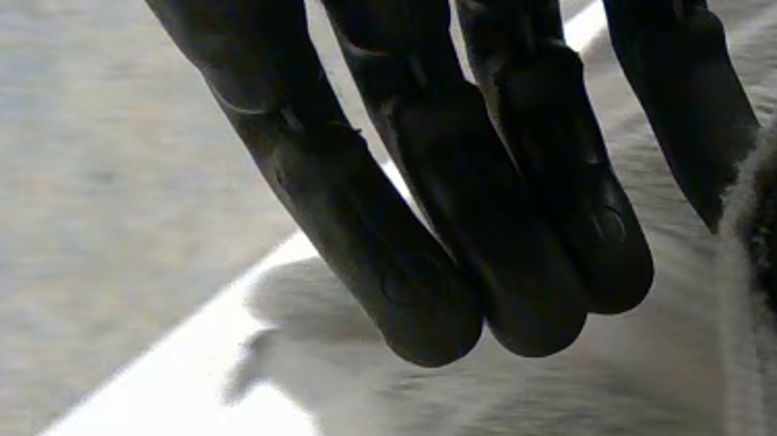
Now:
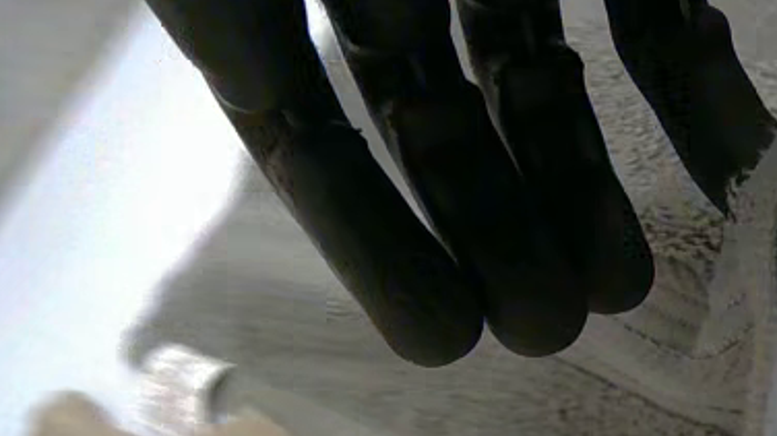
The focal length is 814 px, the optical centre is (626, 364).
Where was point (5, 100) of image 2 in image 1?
[232, 197]
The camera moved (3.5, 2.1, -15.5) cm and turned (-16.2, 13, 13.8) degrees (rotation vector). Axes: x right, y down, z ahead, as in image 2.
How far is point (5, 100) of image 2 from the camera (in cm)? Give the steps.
In image 1: (232, 197)
Lens distortion: too large to triangulate
Estimated depth ≈ 59.2 cm
